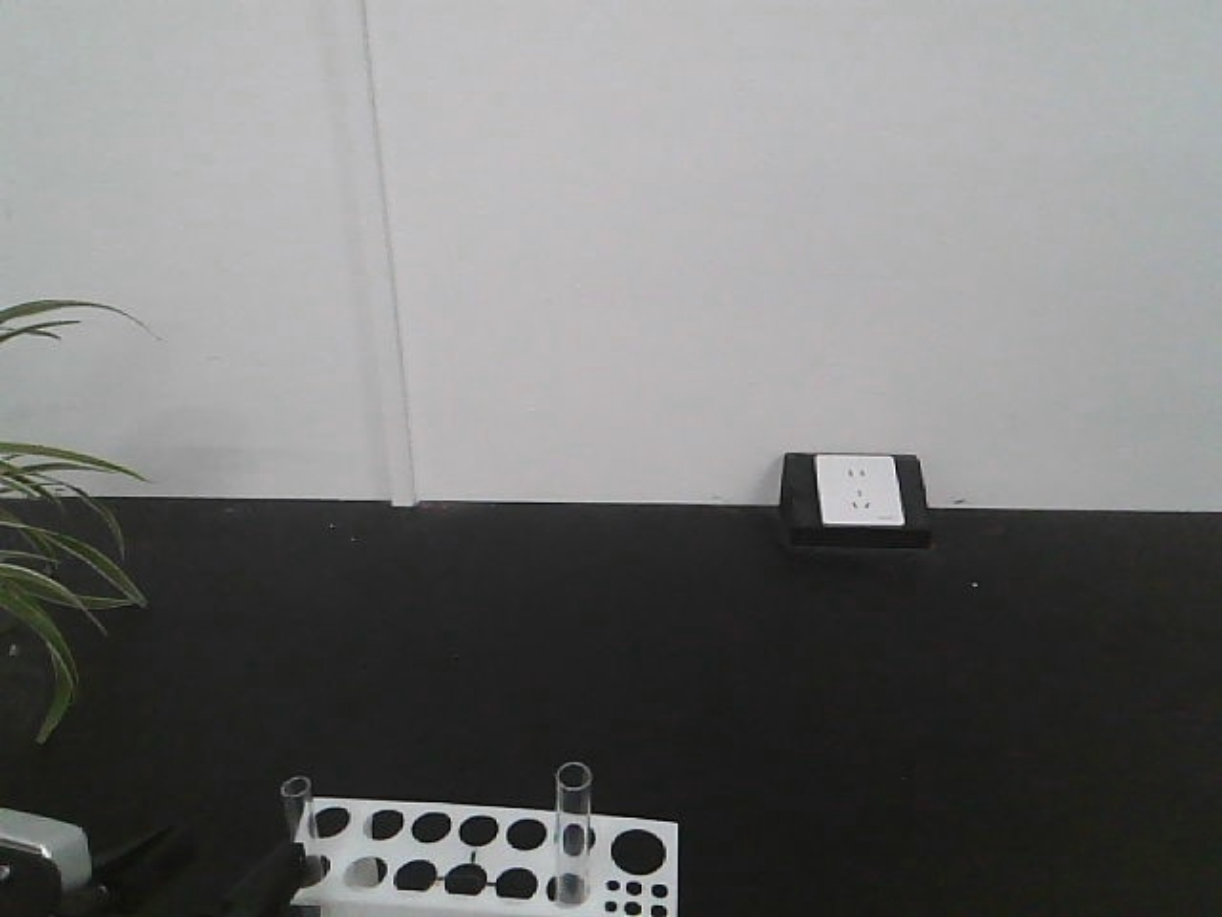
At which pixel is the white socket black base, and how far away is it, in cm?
(871, 501), 99.6 cm
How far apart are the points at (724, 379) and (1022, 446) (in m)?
0.346
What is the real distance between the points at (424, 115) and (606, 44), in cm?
18.8
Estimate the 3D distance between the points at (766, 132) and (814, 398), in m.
0.282
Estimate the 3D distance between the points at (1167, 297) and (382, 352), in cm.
81.9
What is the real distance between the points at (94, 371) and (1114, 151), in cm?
108.6
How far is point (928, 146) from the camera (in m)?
0.918
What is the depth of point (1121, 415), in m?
1.023
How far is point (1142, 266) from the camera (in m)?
0.957
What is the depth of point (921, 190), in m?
0.938
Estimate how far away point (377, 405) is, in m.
1.041
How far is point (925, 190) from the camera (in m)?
0.938
